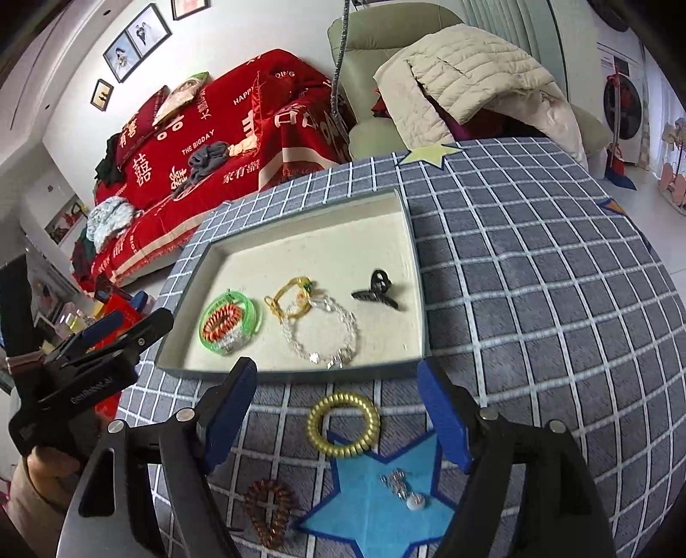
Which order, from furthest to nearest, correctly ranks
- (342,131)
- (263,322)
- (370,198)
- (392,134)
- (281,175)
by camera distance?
1. (342,131)
2. (281,175)
3. (392,134)
4. (370,198)
5. (263,322)

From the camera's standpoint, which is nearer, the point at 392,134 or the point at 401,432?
the point at 401,432

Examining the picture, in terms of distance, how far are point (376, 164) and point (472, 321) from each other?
1.079 ft

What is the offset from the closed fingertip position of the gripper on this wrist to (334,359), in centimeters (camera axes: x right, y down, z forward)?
(-0.2, 1.9, 8.8)

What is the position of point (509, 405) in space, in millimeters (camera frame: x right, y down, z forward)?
(122, 79, 144)

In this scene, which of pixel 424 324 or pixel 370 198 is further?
pixel 370 198

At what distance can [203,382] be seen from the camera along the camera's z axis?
0.256m

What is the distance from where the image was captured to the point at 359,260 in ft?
0.924

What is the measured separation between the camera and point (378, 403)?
18.4 centimetres

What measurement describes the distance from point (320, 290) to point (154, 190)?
208.3 centimetres

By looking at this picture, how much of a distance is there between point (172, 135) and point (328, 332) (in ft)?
6.429

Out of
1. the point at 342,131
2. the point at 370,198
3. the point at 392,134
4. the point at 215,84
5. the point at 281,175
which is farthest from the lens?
the point at 215,84

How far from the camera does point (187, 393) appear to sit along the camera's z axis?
9.94 inches

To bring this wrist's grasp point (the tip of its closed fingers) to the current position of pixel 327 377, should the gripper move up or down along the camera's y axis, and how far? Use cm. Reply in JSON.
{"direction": "down", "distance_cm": 2.7}

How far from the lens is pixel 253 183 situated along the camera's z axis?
3.302 ft

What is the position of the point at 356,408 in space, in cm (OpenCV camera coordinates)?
(1.6, 8.8, 18.8)

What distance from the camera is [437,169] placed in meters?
0.346

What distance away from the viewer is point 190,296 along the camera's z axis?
32.7cm

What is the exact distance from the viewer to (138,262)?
4.582 feet

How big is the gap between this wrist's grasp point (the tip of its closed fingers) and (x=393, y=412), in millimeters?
80

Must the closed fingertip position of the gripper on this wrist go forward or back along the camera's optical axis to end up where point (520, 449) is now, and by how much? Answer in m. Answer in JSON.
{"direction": "back", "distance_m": 0.073}

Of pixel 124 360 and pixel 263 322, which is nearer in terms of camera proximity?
pixel 124 360

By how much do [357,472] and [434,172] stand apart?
0.382m

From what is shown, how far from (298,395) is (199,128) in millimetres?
1822

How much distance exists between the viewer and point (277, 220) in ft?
1.116

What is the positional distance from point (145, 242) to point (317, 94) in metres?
1.307

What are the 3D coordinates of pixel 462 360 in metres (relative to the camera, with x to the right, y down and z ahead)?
(0.096, 0.051, 0.180)
